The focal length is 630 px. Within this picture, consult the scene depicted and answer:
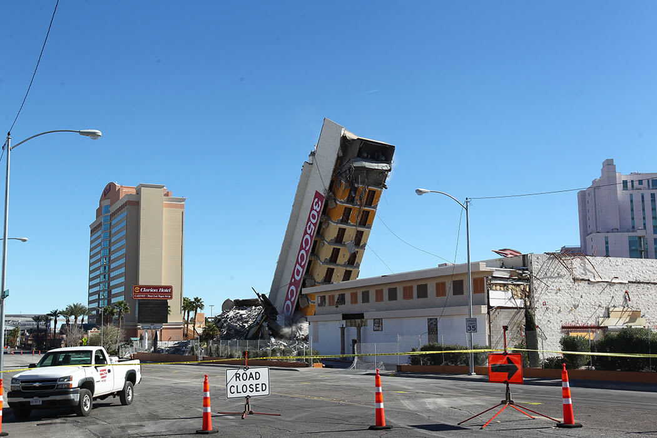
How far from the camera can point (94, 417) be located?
51.8ft

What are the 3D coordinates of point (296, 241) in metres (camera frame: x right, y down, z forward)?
(-2.98, 2.10, 59.62)

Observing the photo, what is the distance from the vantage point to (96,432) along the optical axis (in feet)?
43.2

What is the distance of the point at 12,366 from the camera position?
50.8m

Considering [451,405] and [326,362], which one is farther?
[326,362]

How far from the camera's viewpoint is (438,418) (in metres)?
14.2

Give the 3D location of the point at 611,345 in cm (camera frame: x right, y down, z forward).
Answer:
(1310, 587, 2930)

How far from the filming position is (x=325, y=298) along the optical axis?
56.7m

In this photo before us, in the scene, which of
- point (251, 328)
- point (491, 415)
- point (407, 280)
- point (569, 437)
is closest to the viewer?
point (569, 437)

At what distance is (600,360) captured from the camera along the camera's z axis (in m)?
28.0

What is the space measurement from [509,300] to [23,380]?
30647 millimetres

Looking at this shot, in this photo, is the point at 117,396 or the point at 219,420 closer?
the point at 219,420

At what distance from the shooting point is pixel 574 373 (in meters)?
28.0

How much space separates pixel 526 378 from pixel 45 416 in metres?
20.7

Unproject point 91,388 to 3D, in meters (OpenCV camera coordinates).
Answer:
(-6.13, 4.38, 16.36)

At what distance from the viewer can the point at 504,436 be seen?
1135 centimetres

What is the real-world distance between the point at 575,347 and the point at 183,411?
20821mm

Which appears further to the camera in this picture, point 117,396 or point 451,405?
point 117,396

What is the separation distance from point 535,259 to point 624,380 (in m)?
16.0

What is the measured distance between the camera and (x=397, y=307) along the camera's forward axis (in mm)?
46625

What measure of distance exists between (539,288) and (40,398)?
32.9m

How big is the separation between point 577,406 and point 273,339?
45.5 m

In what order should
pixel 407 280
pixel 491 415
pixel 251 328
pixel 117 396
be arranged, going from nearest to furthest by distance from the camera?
pixel 491 415 → pixel 117 396 → pixel 407 280 → pixel 251 328
